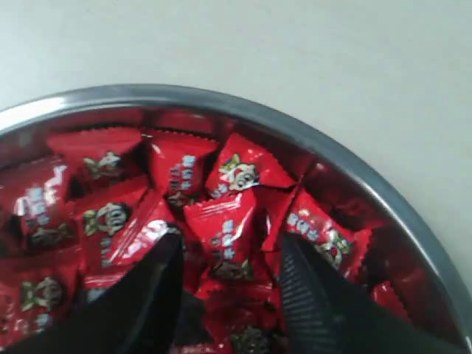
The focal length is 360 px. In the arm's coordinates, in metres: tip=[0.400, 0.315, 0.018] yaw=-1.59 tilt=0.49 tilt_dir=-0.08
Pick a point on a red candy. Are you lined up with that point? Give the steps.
Red candy: at (96, 153)
Spot straight below the gripper: (232, 255)
Offset right in the picture ≈ -0.048 m
Offset up in the picture ≈ 0.034 m
Picture right, in the arm's axes = (cos(yaw), sin(yaw)) = (cos(-1.59), sin(-1.59)) = (-0.019, -1.000)
Picture up, in the arm's axes = (-sin(yaw), cos(yaw)) = (1.000, -0.019)
Move = offset right * picture right + offset up * picture up = -0.048 * (-0.019, -1.000) + 0.034 * (1.000, -0.019) = (0.035, 0.047) m
Target = tip + move = (0.400, 0.315) + (0.035, 0.047) = (0.435, 0.362) m
Length of the move = sqrt(0.035^2 + 0.047^2) = 0.059 m
Lined up (within 0.02 m)? 0.059 >= 0.02, so no
